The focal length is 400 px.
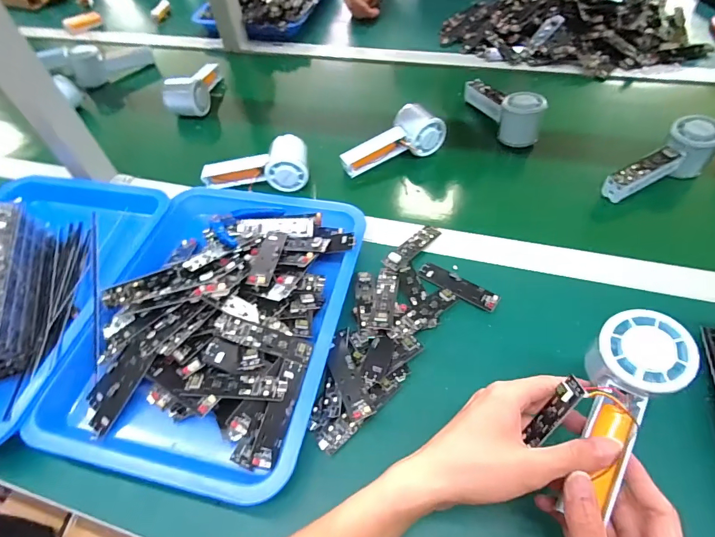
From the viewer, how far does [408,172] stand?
24.69 inches

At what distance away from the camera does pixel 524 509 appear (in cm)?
32.0

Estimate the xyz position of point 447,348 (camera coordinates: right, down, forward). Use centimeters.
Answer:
(9.0, 8.1, 40.7)

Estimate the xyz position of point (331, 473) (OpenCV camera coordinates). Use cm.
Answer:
(-2.3, 18.1, 35.5)

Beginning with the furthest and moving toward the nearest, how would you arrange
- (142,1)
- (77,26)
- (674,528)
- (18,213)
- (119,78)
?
(142,1), (77,26), (119,78), (18,213), (674,528)

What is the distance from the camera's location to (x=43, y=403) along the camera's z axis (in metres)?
0.378

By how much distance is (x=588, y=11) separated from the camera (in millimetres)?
725

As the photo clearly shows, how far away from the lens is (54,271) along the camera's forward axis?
494 mm

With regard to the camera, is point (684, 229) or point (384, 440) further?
point (684, 229)

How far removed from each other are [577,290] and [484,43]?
0.550 metres

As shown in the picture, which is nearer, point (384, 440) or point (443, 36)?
point (384, 440)

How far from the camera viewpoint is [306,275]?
43.9cm

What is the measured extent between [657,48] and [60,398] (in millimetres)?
1018

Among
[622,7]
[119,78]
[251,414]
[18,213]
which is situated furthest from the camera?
[119,78]

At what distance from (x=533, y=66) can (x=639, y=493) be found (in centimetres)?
70.4

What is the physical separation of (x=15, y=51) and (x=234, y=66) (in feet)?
1.631

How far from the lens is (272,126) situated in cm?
100.8

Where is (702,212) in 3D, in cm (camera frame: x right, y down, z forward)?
(108.2, -17.7, 126.5)

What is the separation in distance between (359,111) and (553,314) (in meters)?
0.774

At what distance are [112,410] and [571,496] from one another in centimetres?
39.0

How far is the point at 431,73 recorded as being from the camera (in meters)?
0.976

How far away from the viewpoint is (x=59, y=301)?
0.457 meters

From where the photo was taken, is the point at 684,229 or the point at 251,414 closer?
the point at 251,414
